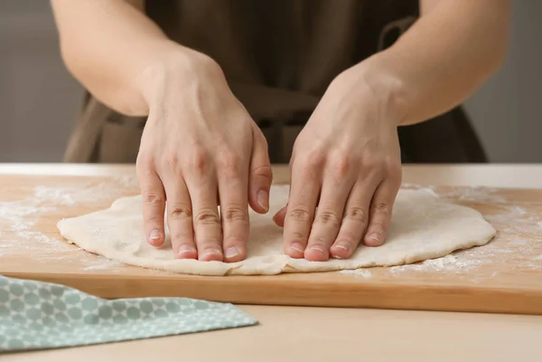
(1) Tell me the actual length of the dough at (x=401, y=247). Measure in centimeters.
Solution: 35.0 cm
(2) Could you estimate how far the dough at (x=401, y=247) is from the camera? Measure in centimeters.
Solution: 83.3 cm
